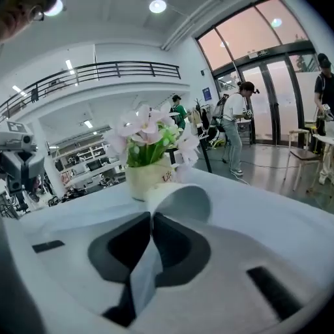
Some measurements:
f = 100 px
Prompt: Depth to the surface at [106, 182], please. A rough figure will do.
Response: 2.2 meters from the camera.

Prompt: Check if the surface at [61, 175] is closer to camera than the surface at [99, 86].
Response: no

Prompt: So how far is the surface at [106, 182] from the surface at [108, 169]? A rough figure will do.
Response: Close to 0.6 meters.

